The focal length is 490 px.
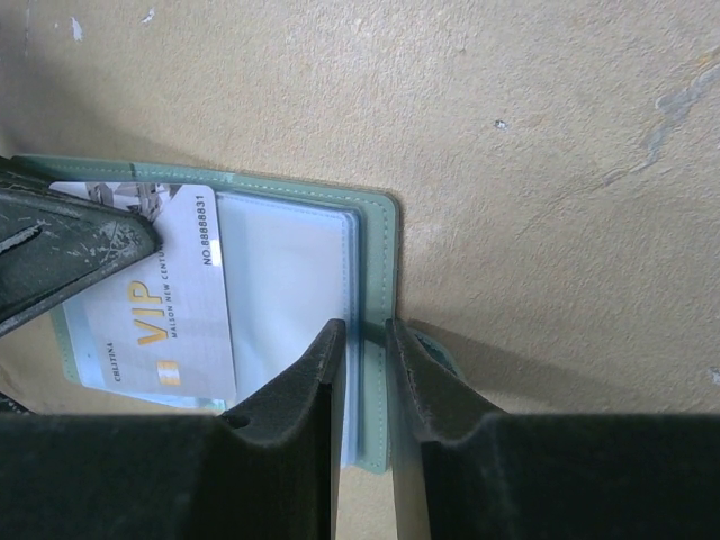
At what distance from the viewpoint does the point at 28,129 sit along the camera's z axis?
0.206 m

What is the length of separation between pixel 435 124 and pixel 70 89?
0.475ft

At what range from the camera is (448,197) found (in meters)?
0.130

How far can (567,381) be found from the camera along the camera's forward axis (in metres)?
0.132

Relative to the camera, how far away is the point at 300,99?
14.0 cm

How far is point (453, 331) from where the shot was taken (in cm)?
14.4

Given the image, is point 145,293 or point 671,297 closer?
point 671,297

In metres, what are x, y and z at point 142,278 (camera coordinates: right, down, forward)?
(-0.080, 0.003, 0.181)

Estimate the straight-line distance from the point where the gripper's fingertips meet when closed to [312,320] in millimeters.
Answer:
20

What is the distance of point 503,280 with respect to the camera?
13.1 cm

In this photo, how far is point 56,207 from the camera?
0.506 feet

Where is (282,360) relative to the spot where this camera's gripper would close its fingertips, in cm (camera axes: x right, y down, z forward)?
(-2.9, 1.4, 2.2)

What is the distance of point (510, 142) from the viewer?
118 mm

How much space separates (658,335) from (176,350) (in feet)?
0.533

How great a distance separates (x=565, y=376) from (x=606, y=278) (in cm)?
3.1

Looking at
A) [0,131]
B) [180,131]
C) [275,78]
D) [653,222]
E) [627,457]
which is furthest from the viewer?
[0,131]

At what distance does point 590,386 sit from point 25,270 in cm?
17.9

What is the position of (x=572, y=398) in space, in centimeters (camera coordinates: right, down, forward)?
(5.9, 3.6, 13.3)

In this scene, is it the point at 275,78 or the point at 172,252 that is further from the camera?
the point at 172,252

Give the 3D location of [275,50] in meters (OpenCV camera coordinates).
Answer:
(-0.024, -0.062, 0.139)

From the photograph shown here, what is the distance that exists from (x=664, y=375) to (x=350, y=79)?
0.111m

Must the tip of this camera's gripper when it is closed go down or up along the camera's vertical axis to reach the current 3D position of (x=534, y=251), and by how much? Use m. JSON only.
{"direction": "up", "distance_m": 0.022}

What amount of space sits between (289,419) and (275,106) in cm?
10.1

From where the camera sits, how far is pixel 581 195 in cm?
11.4

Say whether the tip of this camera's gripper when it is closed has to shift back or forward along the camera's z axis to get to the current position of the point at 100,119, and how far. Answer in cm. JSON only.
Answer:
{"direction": "forward", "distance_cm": 3.4}

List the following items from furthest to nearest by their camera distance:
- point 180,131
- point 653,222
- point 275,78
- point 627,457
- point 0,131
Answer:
point 0,131 > point 180,131 > point 275,78 > point 653,222 > point 627,457

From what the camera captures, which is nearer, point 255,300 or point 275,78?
point 275,78
